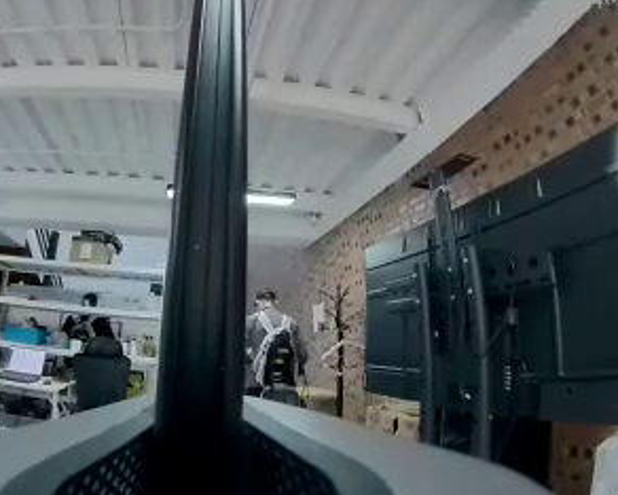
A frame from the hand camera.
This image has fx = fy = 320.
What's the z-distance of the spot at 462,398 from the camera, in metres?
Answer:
0.82 m
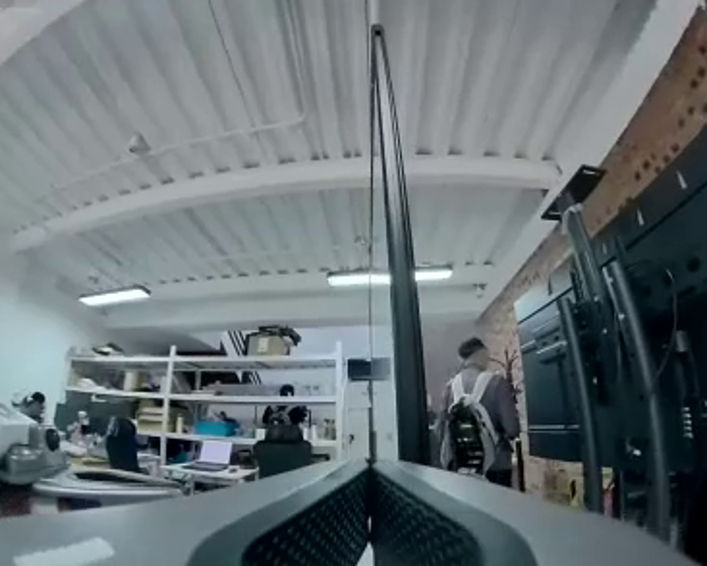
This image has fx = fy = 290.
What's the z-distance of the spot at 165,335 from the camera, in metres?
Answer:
3.55 m
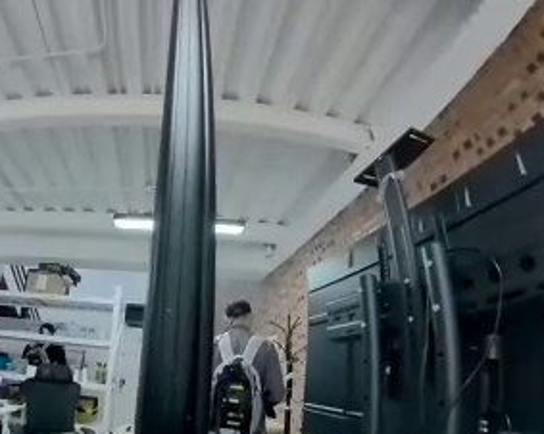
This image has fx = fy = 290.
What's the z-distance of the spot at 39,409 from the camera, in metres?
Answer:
1.22 m
